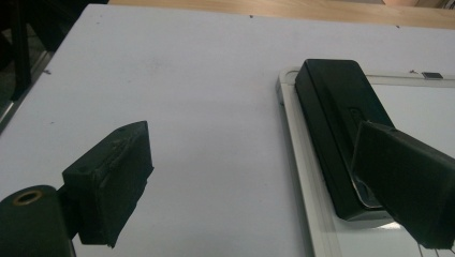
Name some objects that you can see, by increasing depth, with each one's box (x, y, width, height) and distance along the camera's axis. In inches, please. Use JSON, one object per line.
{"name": "black whiteboard eraser", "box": [295, 59, 98, 162], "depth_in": 6.9}
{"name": "whiteboard", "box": [277, 67, 178, 190], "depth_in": 8.5}

